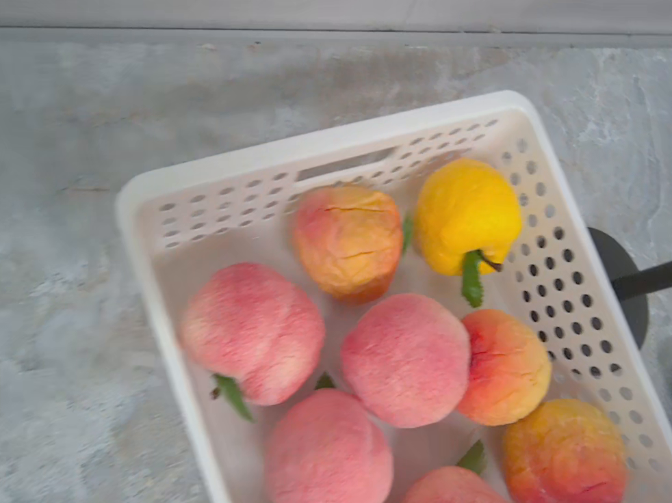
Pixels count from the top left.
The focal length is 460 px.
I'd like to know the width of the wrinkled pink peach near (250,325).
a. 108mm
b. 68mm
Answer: b.
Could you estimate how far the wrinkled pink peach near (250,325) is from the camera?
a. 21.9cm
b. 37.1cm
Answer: a.
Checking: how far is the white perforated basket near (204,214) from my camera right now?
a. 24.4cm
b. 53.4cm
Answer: a.
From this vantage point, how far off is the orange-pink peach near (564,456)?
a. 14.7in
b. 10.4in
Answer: b.
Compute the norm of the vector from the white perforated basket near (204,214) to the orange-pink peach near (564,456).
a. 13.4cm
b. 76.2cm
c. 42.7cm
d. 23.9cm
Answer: d.
